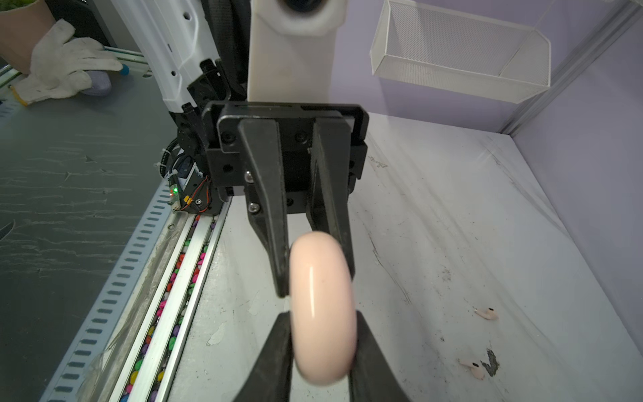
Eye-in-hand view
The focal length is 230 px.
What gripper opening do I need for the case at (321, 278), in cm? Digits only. 2
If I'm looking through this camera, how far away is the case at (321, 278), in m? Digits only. 0.07
